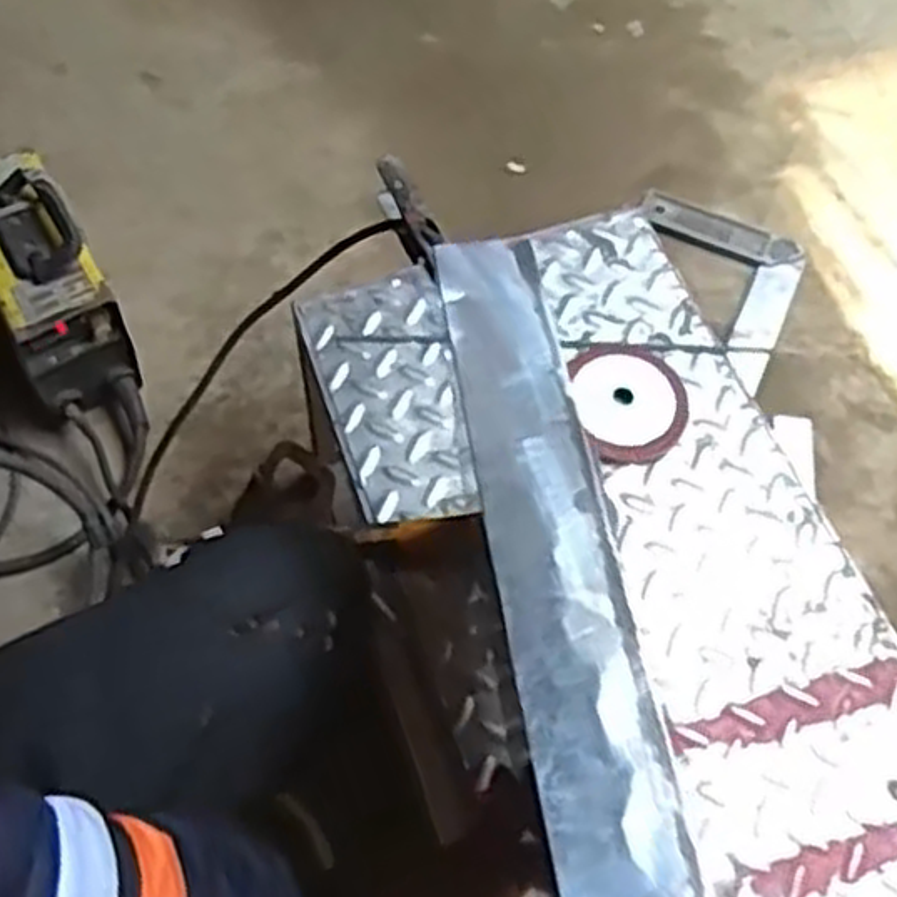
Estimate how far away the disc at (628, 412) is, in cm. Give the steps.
Edges: (571, 395), (687, 395)
True size ≈ 8.5 cm
Size in the image = 687 − 571 = 116 px
Focal length ≈ 1140 px
Depth = focal length × true size ÷ size in the image = 1140 × 8.5 ÷ 116 = 83.5 cm
